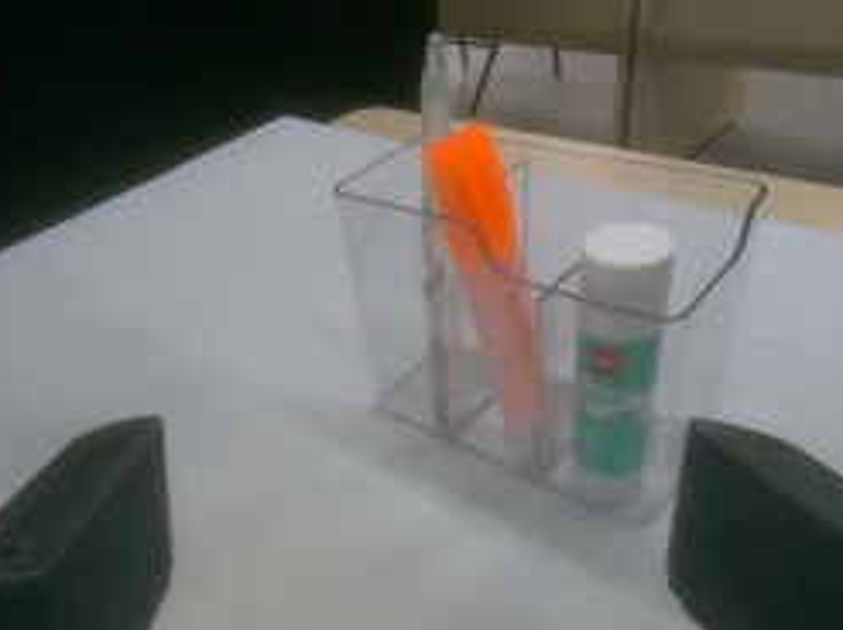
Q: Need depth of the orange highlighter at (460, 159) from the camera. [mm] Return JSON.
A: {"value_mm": 233}
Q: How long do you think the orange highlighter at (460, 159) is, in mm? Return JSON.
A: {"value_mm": 101}
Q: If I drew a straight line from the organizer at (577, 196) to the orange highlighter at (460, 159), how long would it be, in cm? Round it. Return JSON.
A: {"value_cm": 6}
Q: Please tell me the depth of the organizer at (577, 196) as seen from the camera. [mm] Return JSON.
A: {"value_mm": 266}
